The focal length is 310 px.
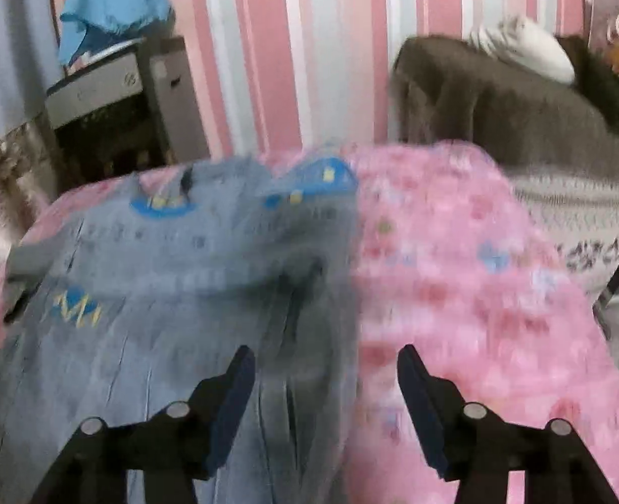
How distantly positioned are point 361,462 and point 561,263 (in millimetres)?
308

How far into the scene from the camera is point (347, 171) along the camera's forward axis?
341 mm

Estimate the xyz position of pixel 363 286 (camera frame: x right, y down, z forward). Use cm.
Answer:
(5.0, 3.2, 28.6)

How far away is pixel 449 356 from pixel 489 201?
26.6cm

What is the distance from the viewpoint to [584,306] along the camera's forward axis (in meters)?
0.224

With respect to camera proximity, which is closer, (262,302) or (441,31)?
(262,302)

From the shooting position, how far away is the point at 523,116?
42.9 centimetres

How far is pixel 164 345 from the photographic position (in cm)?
23.0

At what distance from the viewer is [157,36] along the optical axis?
2.326 feet

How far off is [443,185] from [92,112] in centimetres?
82.9

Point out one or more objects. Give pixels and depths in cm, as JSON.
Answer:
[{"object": "brown couch", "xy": [515, 113], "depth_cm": 43.2}, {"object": "jacket", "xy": [146, 310], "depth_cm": 27.0}, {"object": "bed cover", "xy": [465, 290], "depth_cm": 26.2}]

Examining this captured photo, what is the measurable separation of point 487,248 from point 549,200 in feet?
1.402

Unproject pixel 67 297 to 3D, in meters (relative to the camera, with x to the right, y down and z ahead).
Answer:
(-0.295, 0.050, 0.290)

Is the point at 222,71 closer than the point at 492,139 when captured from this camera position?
No

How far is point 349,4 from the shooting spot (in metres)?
0.689

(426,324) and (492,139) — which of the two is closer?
(426,324)

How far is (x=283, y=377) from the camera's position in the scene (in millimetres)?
203

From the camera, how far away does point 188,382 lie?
197mm
